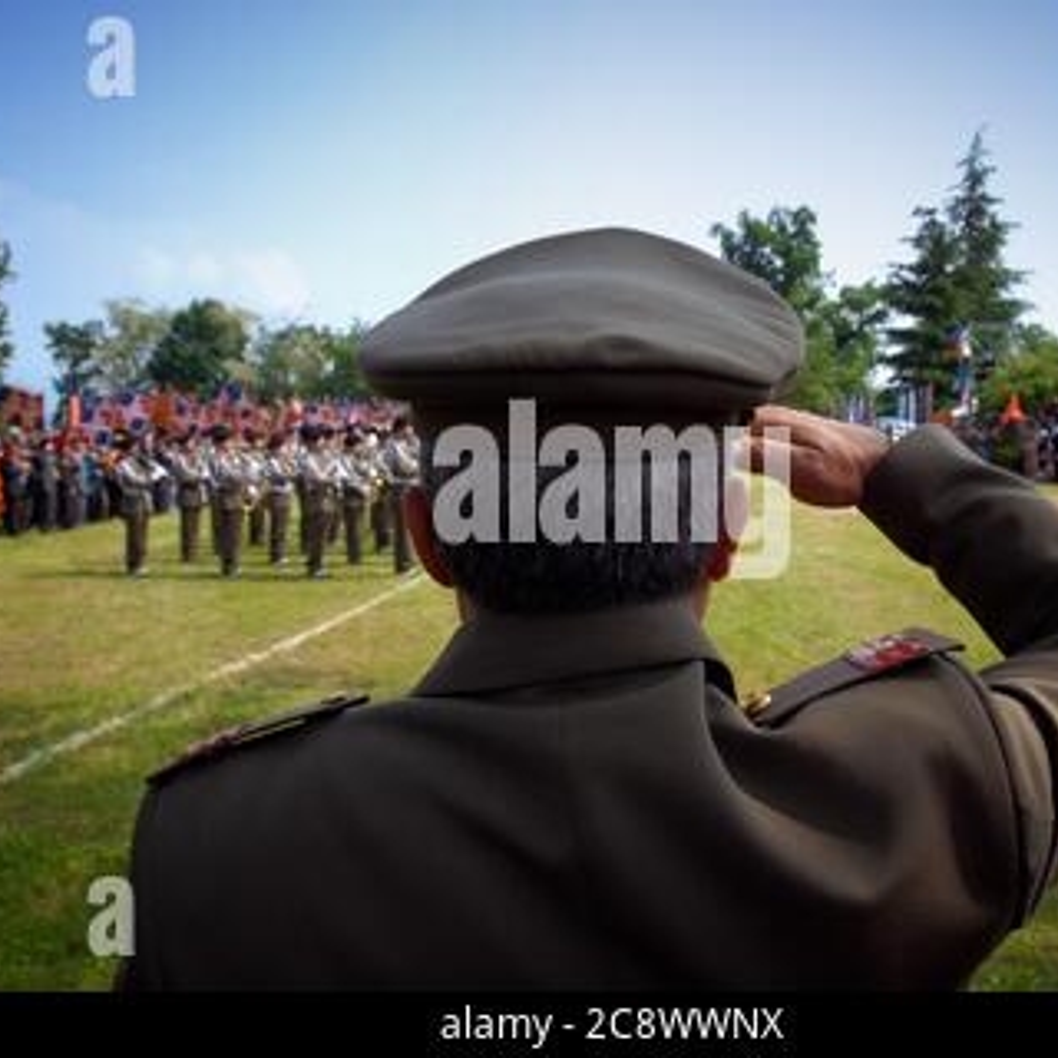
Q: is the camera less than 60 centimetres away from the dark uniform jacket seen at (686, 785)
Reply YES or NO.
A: NO
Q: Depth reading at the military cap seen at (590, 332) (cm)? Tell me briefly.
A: Looks like 88.4 centimetres.
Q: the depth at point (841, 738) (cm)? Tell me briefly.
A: Looks like 86.3 centimetres.
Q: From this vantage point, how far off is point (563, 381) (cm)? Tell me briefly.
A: About 88.7 centimetres.
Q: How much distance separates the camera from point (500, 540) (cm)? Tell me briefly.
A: 87.5 centimetres, roughly.
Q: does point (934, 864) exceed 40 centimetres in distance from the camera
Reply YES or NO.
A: YES
